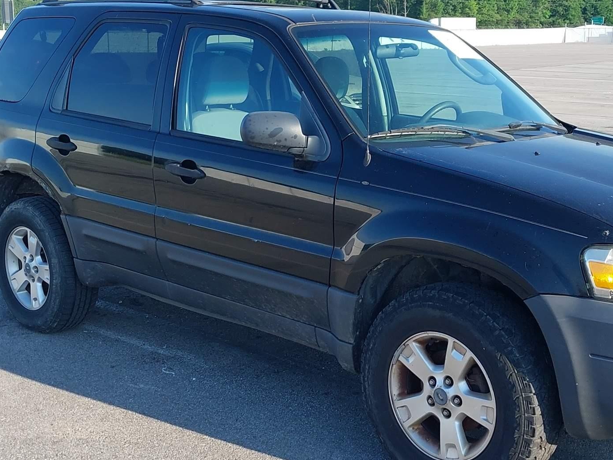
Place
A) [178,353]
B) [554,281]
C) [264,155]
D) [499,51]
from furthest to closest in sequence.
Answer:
[499,51], [178,353], [264,155], [554,281]

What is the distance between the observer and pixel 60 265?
5402 millimetres

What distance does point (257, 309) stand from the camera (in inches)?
173

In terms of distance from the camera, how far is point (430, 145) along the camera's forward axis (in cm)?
400

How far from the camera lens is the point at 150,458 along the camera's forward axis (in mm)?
4031

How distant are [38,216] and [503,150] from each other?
2.83 metres

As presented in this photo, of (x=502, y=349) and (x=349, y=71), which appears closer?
(x=502, y=349)

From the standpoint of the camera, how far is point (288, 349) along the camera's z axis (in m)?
5.38

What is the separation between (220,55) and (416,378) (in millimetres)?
1928

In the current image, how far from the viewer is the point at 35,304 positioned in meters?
5.64

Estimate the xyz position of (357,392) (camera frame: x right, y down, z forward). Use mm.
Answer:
(261, 831, 4760)

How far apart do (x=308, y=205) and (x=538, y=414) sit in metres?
1.32

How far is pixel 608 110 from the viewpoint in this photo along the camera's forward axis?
756 inches

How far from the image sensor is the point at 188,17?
479cm

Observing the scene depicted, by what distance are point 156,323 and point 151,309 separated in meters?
0.32

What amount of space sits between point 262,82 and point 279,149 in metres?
0.55

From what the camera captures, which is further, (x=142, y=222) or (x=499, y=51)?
(x=499, y=51)

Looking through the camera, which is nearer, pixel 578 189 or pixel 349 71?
pixel 578 189

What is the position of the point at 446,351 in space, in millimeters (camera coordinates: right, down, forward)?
(546, 471, 3587)

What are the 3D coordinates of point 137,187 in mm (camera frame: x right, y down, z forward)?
(-872, -222, 4835)

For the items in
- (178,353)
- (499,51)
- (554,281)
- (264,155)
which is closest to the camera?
(554,281)

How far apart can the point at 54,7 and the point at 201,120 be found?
5.61ft

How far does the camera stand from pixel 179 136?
4.65 m
